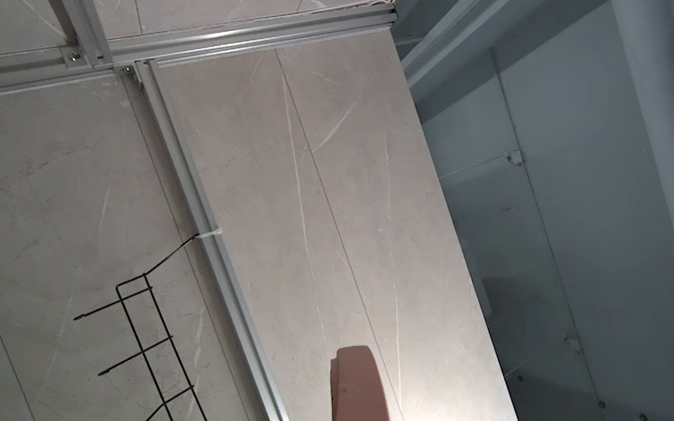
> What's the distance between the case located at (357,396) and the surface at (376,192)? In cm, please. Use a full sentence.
The real-world distance between the case located at (357,396) and the surface at (376,192) is approximately 70.4 cm.
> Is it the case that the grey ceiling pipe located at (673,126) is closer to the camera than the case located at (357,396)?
no
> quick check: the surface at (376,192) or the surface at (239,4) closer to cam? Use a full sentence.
Between the surface at (239,4) and the surface at (376,192), the nearer to the camera turns out to be the surface at (239,4).
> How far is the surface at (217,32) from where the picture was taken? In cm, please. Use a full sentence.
Measured from the camera, the surface at (217,32) is 69.7 cm away.
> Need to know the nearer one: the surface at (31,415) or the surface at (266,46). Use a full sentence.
Out of the surface at (31,415) and the surface at (266,46), closest to the camera is the surface at (31,415).
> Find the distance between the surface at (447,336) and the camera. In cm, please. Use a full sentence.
In this image, the depth of the surface at (447,336) is roughly 78.5 cm.
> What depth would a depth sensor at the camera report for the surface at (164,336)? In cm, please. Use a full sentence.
The distance between the lens and the surface at (164,336) is 61.9 cm.
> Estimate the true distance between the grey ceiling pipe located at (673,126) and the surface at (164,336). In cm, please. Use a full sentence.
Taking depth into account, the grey ceiling pipe located at (673,126) and the surface at (164,336) are 175.3 cm apart.
